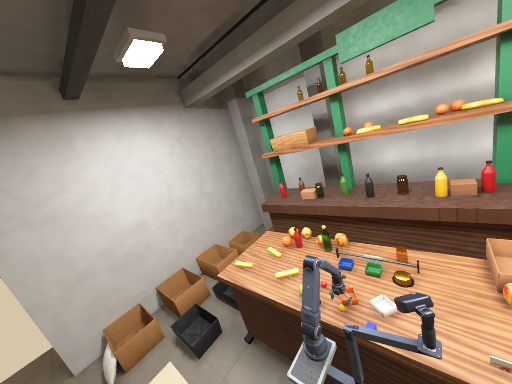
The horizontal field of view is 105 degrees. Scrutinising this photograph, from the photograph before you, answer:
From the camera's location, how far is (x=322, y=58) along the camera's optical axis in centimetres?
203.3

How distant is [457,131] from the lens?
95.83 inches

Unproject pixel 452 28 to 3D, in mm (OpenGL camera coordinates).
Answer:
(2150, 1789, -2161)

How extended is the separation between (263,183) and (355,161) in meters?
1.767

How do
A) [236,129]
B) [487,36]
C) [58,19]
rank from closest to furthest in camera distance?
[487,36], [58,19], [236,129]

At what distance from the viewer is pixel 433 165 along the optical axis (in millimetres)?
2697

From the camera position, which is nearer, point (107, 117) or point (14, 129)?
point (14, 129)

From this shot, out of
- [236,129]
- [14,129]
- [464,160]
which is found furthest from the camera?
[236,129]

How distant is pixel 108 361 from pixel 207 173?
9.584 ft

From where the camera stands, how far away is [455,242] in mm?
1614

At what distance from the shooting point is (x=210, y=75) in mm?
2913

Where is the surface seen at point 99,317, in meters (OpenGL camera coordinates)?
(-2.072, -1.661, -2.615)

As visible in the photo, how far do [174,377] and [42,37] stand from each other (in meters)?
3.291

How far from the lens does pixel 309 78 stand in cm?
278.7

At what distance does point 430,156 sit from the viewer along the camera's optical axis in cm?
268.1

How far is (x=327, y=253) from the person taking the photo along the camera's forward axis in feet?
6.131

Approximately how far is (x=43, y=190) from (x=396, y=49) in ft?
15.059

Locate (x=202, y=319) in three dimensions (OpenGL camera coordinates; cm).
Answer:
(-72.9, -173.7, -269.0)

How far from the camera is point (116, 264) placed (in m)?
2.770

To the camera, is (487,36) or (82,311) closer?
(487,36)

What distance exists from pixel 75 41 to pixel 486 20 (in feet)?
12.590

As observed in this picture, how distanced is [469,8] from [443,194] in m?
2.061

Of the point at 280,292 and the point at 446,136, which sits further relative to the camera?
the point at 446,136
